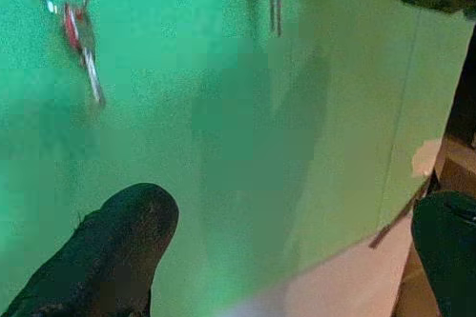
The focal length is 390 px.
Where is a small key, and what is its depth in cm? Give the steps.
Position in the image: (77, 23)
Edges: (74, 9), (94, 100)
Apparent size = √((94 − 74)² + (100 − 9)²) = 93 px
Actual size ≈ 4.4 cm
Depth = focal length × actual size / apparent size = 390 × 4.4 / 93 = 18.5 cm
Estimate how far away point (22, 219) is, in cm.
21.3
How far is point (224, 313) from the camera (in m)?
0.363
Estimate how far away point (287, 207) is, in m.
0.331
